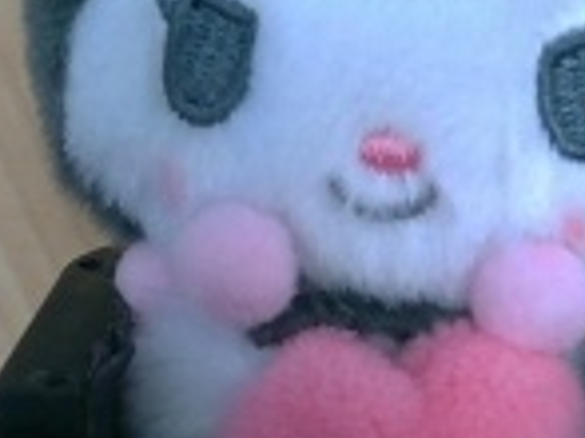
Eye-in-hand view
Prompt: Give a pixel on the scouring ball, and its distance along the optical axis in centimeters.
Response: Not visible.

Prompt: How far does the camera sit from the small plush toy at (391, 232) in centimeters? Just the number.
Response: 7.4

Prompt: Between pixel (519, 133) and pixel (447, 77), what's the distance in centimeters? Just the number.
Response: 0.8

